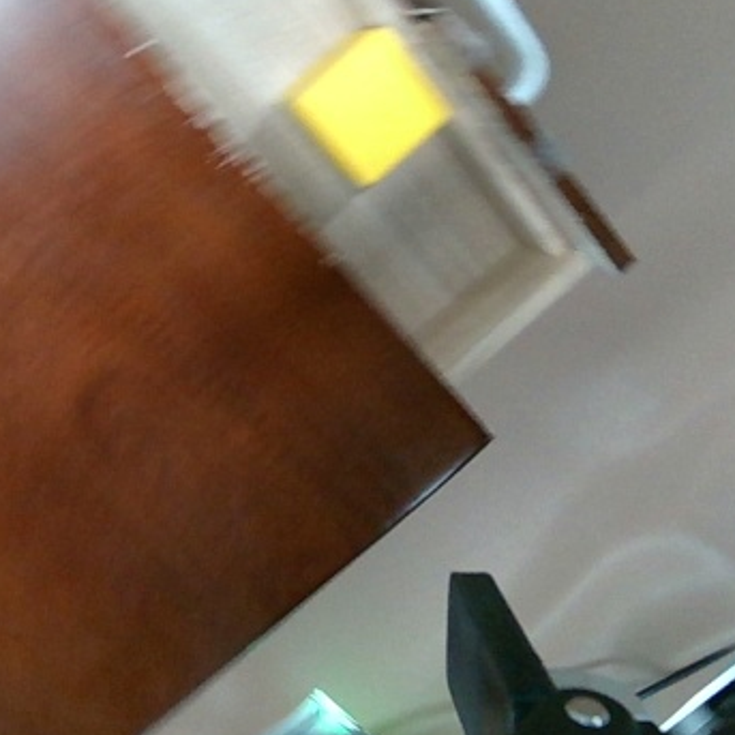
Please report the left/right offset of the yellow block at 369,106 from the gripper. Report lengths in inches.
right 2.3 inches
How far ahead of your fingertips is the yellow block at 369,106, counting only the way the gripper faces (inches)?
about 7.7 inches
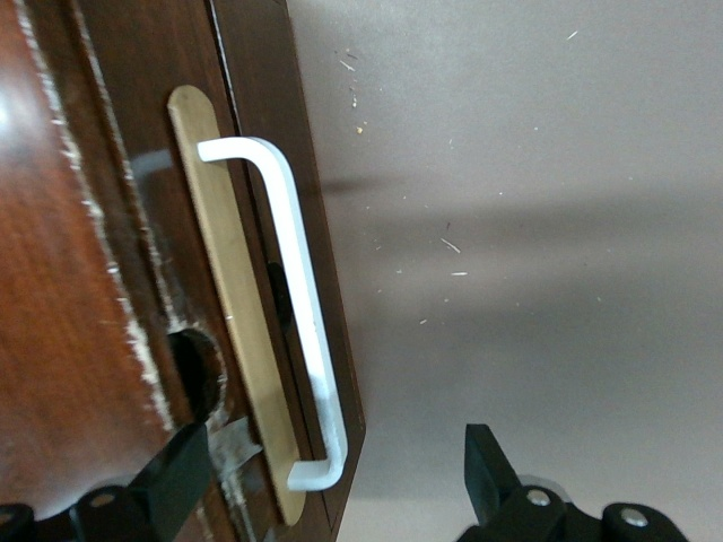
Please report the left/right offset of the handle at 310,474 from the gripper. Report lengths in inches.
left 0.6 inches
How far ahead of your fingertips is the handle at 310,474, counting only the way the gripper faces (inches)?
about 1.5 inches
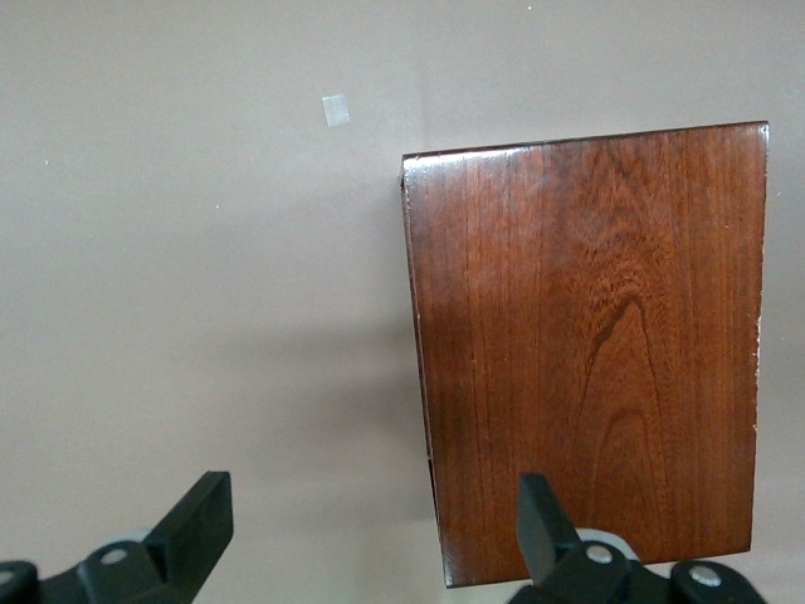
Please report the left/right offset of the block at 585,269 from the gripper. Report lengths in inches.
right 5.5 inches
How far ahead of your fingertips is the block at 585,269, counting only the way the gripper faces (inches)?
about 7.6 inches
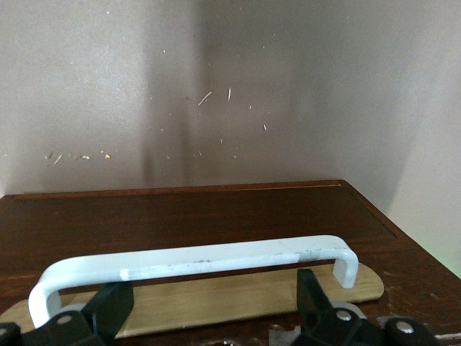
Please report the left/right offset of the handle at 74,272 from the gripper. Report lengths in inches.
left 2.2 inches
